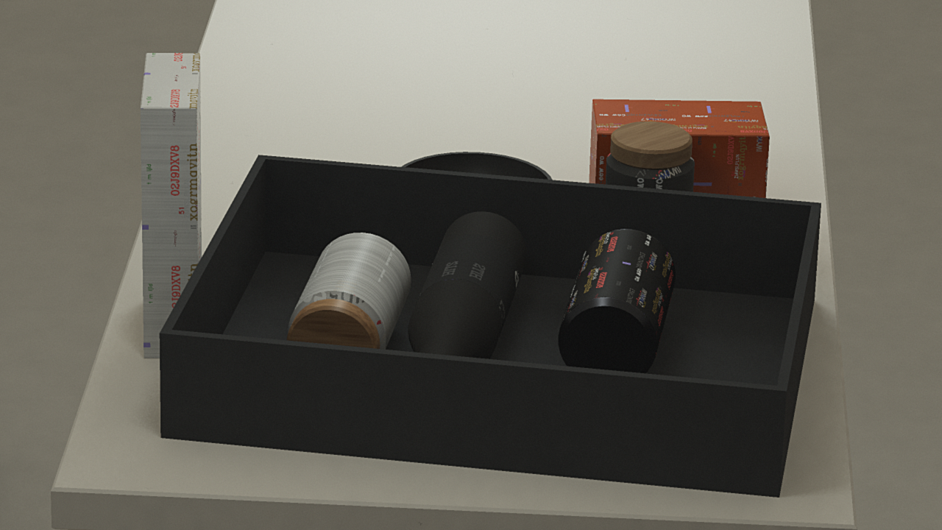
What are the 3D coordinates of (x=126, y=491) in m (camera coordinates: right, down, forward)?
(-0.216, 0.142, 2.304)

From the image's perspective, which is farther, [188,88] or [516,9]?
[516,9]

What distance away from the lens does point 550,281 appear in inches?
102.27

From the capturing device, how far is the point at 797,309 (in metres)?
2.395

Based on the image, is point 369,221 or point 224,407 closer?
point 224,407

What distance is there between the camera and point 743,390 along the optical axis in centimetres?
229.0

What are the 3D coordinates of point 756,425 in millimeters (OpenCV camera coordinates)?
(178, 100, 2298)

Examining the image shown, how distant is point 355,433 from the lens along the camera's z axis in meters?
2.346

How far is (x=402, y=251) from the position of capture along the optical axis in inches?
102.95

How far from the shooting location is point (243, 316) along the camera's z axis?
253.3 cm

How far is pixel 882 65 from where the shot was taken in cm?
530.4

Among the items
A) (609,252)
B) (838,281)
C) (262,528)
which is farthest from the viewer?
(838,281)

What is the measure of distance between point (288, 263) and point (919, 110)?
8.703 ft

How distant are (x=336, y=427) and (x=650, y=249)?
284 mm

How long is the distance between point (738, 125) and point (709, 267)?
0.142m

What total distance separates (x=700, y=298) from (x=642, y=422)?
28.3cm

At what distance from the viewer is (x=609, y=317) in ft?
7.938

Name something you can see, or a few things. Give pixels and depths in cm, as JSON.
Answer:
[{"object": "can", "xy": [618, 303], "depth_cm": 241.7}]
